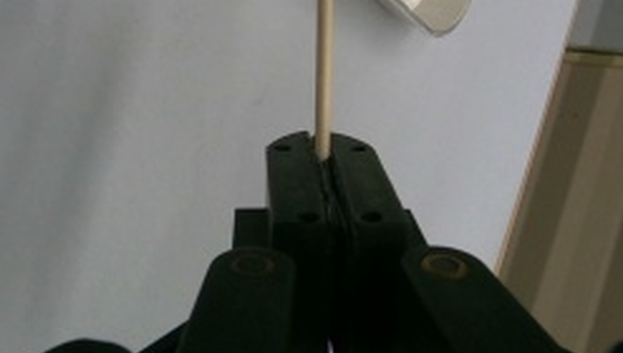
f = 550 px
Input: What's the range from the camera to the spot at <475, 6>? [meters] Use a full sentence.
Output: The spot at <475, 6> has a depth from the camera of 0.286 m.
Input: Work out how far the spot at <500, 99> is from the camera's viewpoint. [meters] Use a full sentence.
Output: Seen from the camera, the spot at <500, 99> lies at a depth of 0.351 m.
Input: between the spot at <485, 286> and the spot at <51, 175> which is further from camera
Use a full sentence.
Output: Of the spot at <485, 286> and the spot at <51, 175>, the one farther from the camera is the spot at <51, 175>.
